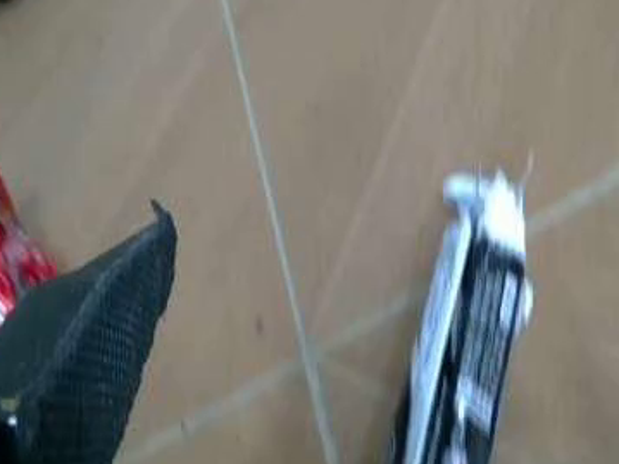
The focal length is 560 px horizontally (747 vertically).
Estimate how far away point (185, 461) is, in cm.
24.6
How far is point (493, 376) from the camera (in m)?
0.218
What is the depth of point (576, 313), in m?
0.228
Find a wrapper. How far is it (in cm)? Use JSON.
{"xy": [456, 397], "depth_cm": 21.3}
